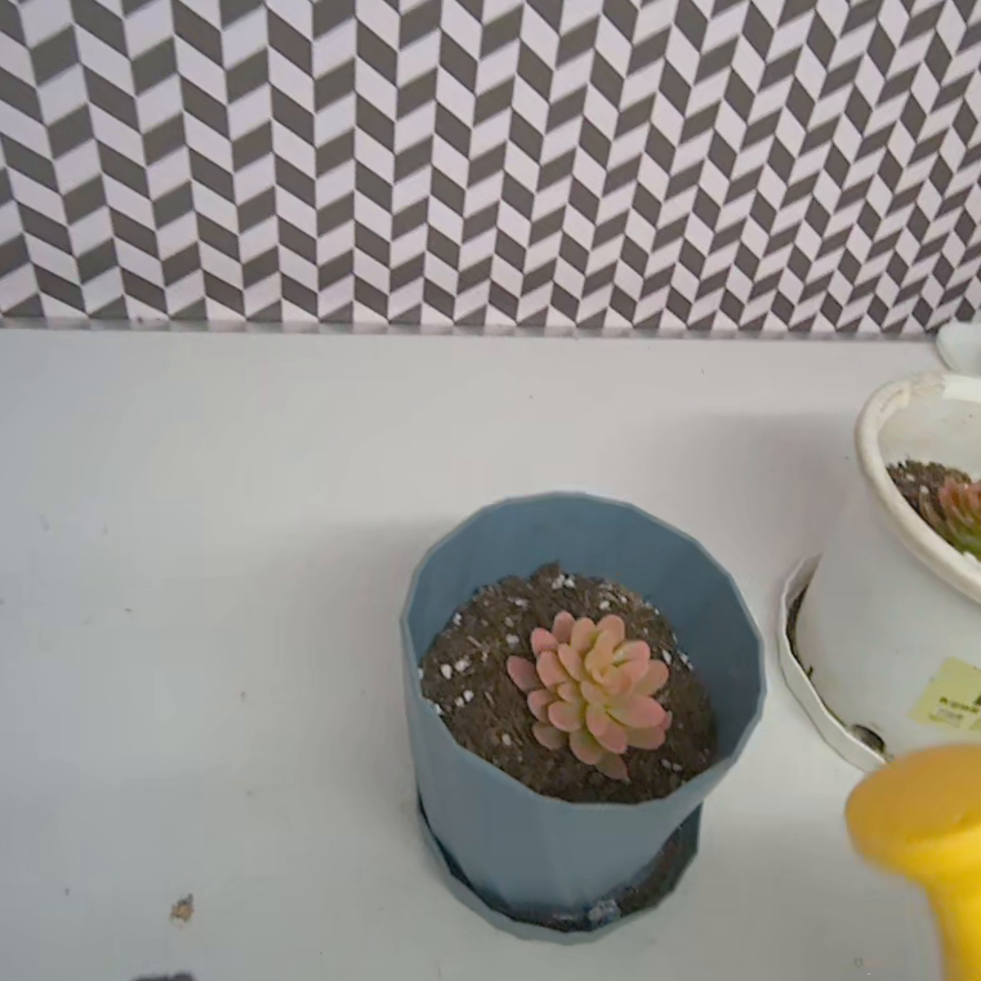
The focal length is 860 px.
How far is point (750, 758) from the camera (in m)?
0.459
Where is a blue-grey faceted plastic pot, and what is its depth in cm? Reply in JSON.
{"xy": [548, 857], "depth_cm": 32.6}
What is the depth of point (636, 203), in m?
0.663
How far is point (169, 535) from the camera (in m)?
0.485
